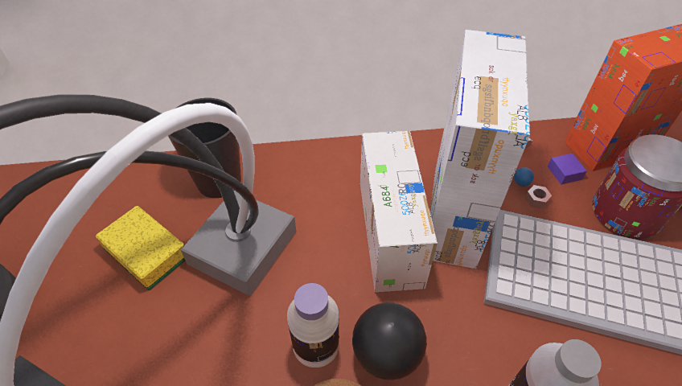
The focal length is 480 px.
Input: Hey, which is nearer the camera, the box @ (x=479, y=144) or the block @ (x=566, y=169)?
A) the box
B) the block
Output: A
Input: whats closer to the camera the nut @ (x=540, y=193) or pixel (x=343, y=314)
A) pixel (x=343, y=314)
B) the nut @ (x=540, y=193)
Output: A
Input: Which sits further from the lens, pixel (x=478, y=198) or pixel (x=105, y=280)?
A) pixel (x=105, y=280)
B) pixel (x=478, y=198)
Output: A
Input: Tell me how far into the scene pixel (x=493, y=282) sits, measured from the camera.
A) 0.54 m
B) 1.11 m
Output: A
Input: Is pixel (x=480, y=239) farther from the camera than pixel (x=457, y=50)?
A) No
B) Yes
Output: A
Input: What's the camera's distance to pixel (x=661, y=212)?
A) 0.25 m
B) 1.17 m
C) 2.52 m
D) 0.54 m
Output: D
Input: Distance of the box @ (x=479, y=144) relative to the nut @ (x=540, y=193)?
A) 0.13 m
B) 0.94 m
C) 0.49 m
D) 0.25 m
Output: D
